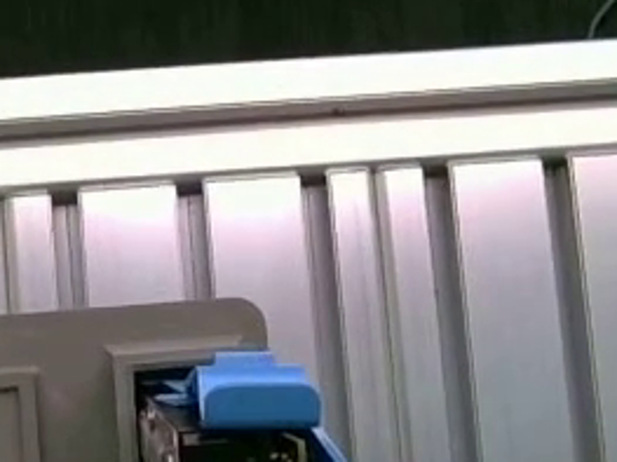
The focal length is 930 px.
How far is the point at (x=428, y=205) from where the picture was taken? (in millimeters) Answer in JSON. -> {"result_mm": 310}
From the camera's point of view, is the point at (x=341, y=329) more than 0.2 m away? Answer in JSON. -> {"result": true}
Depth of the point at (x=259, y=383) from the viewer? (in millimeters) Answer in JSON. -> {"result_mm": 127}
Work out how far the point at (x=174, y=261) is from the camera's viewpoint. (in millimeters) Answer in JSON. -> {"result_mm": 287}
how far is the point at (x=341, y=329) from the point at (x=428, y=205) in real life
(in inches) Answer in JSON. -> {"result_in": 2.0}
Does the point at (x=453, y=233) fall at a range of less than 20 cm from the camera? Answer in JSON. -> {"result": false}
